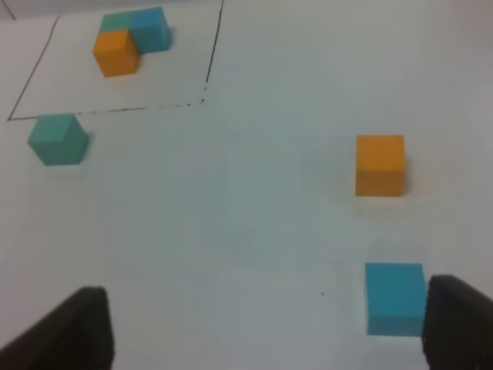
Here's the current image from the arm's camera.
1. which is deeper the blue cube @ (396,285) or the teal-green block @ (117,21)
The teal-green block
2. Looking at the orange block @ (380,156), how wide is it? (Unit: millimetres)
37 millimetres
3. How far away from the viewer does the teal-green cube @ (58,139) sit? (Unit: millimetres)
448 millimetres
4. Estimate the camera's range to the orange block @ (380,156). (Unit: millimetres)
381 millimetres
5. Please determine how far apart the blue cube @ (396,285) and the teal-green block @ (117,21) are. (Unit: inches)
16.6 inches
